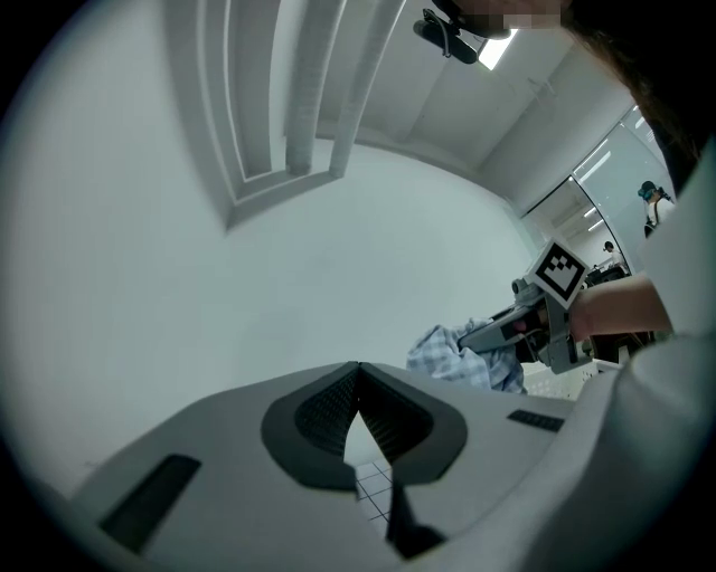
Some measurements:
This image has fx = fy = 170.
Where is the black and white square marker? It is on top of the hand-held gripper at the right.
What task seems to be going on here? Handling a cloth with grippers
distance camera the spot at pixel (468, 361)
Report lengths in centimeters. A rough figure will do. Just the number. 18
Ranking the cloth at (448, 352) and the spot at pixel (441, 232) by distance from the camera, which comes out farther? spot at pixel (441, 232)
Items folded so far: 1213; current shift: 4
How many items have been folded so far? 1213 items
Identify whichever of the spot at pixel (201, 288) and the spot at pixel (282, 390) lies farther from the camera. spot at pixel (201, 288)
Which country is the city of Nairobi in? Kenya
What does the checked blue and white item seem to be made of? It seems to be made of fabric.
